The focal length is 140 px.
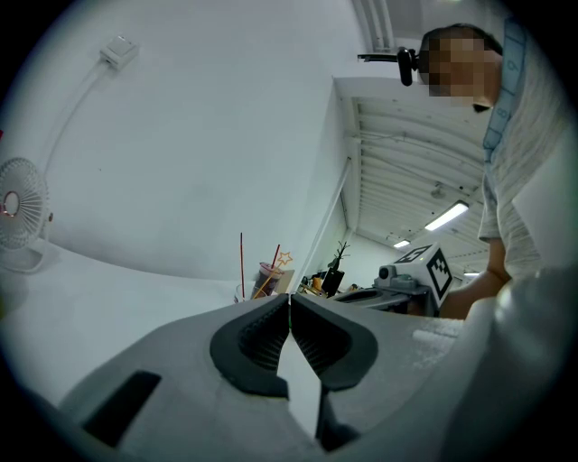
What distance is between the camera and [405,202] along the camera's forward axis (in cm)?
227.4

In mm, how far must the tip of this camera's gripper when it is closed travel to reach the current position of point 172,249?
518

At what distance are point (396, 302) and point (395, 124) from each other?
1.999 meters

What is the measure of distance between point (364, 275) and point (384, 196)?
10.359 feet

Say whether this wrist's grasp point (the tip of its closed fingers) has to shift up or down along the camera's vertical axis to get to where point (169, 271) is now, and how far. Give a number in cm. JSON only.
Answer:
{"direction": "down", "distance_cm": 11.0}

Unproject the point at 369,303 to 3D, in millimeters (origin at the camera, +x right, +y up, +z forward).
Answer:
(83, -78, 119)

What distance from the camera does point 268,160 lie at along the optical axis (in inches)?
26.05

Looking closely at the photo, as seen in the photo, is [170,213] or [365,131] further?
[365,131]

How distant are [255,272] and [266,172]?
0.643 m

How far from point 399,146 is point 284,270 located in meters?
2.109

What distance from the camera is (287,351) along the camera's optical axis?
26.4 cm

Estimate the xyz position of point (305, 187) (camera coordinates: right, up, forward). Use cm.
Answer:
(13.1, 32.9, 107.2)

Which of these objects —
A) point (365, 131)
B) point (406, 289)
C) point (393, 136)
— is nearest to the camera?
point (406, 289)

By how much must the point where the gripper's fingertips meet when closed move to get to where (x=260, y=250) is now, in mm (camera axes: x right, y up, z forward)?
(-193, -92, 752)

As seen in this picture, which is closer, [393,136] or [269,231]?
[269,231]

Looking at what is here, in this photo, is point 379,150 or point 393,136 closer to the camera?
point 393,136

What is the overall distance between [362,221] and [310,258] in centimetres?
342.0

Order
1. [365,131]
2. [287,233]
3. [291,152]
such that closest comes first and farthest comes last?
[291,152]
[287,233]
[365,131]

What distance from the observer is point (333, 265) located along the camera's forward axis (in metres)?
2.974

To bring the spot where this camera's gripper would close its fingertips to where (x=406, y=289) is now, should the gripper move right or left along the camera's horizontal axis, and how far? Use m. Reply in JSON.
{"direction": "right", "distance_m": 0.138}

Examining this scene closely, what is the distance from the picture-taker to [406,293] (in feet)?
0.420

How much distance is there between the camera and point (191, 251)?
18.46 inches

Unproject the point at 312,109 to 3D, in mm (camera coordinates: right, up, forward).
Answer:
(167, 840, 784)

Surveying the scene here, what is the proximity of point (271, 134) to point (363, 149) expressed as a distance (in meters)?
1.821

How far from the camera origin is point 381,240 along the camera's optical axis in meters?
4.227

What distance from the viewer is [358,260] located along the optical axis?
179.03 inches

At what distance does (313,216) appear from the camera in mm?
1432
